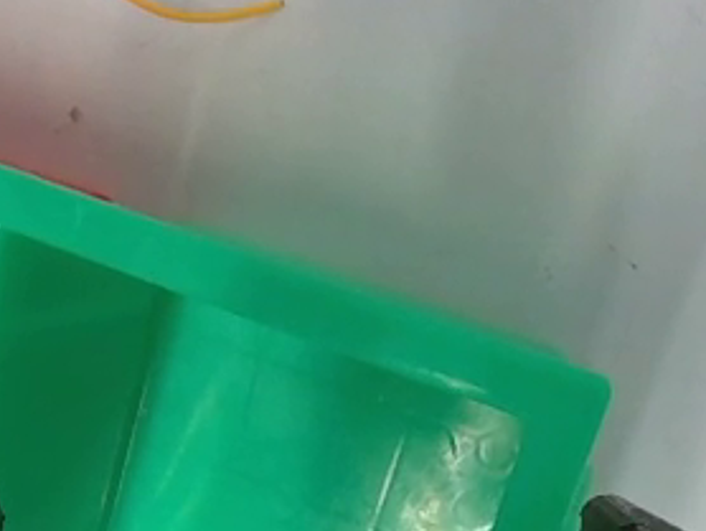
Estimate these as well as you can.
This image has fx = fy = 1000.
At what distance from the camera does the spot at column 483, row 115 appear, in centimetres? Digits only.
23.5
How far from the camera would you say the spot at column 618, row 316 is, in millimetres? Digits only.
227
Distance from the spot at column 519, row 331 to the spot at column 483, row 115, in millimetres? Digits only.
50
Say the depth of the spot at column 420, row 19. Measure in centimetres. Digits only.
23.9
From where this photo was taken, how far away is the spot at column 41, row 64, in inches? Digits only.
10.5
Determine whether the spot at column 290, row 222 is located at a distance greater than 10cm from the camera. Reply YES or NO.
YES
